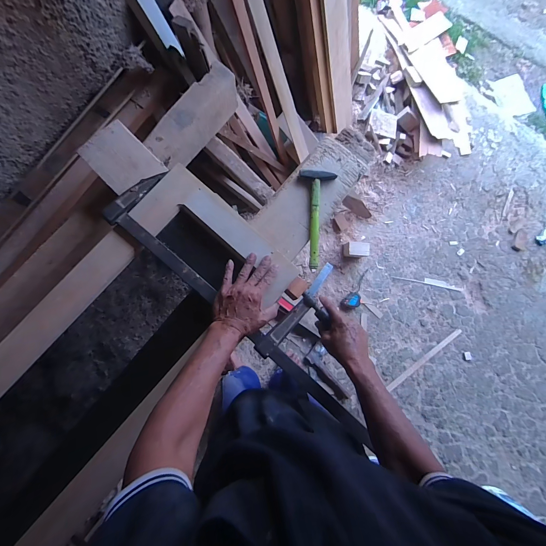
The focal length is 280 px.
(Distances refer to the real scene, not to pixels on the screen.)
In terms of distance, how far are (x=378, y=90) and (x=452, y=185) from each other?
23.68 inches

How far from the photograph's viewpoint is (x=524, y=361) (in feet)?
4.386

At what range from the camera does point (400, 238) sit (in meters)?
1.402

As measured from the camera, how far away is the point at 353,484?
0.930 feet

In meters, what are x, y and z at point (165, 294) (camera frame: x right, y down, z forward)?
(-0.451, 0.088, 1.186)

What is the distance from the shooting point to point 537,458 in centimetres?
130.5

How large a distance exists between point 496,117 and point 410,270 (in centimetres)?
93.0

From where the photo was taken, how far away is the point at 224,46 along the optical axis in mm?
922

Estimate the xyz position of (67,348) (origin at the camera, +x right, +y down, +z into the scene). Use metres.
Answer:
(-0.753, 0.276, 1.041)

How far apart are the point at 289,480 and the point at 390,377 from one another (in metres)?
1.196

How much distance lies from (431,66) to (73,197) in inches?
68.73

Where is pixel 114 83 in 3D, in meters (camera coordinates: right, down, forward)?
(-0.445, -0.532, 0.796)

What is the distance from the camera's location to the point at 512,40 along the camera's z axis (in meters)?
1.604

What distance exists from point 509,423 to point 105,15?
211.7cm

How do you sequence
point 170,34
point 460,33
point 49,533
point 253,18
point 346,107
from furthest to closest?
point 460,33 > point 346,107 > point 170,34 > point 253,18 > point 49,533

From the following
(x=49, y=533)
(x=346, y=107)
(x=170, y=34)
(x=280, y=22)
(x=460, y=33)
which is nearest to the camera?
(x=49, y=533)

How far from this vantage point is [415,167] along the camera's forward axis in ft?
4.646

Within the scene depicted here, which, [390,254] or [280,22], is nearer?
[280,22]

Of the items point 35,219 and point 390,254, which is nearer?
point 35,219

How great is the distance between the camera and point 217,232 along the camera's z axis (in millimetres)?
591

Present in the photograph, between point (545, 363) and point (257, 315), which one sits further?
point (545, 363)

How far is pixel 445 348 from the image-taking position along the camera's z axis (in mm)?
1353

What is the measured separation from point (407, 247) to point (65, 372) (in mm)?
1547
